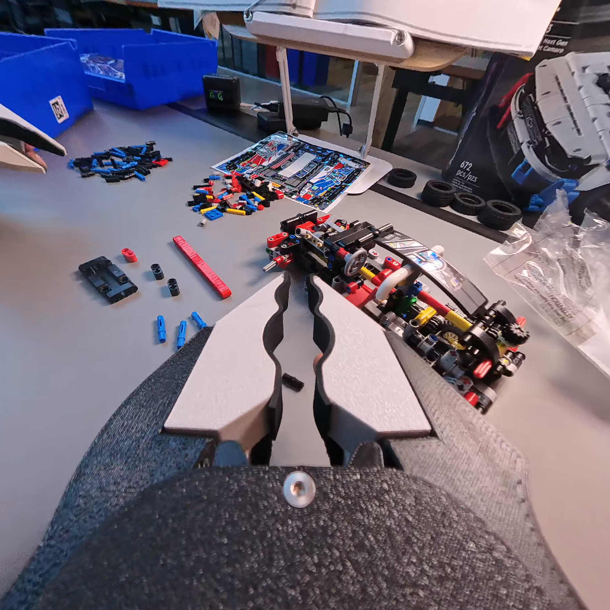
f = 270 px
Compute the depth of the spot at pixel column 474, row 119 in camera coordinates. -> About 0.374 m.
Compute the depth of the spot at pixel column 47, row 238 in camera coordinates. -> About 0.265 m.
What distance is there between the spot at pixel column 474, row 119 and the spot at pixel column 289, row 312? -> About 0.391 m.
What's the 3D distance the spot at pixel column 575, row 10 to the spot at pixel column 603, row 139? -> About 0.128 m.
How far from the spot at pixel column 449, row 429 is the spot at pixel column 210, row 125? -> About 0.654 m.
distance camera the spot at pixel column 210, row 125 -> About 0.536 m.
